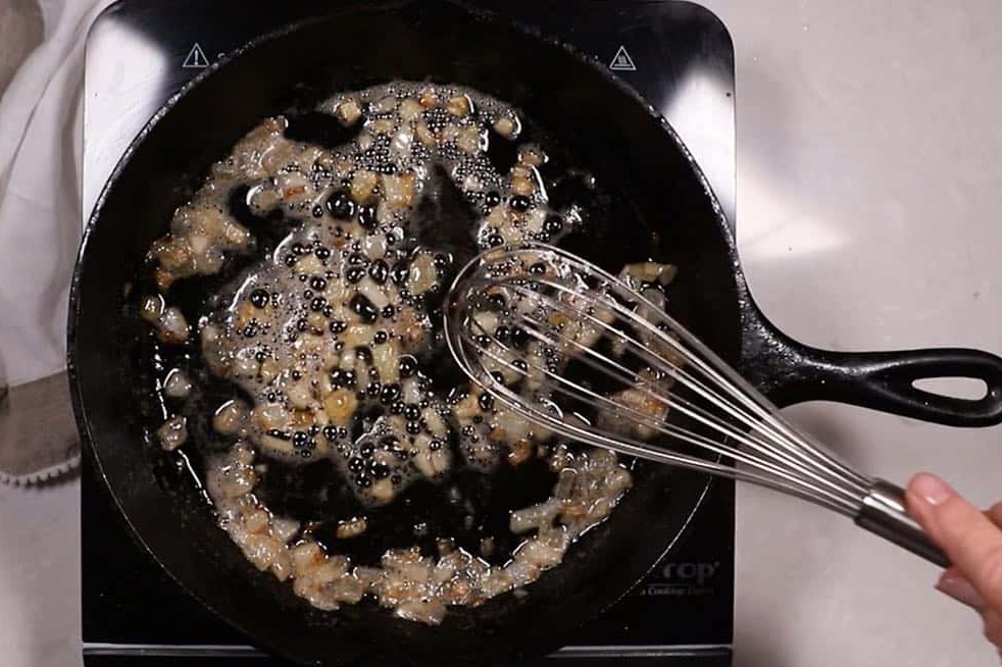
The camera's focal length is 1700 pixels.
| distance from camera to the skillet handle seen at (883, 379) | 69 cm |
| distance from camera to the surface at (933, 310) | 83 cm |
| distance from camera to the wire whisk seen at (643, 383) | 74 cm |
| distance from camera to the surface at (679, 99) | 76 cm |
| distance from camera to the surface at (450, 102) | 77 cm |
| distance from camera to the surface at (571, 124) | 77 cm |
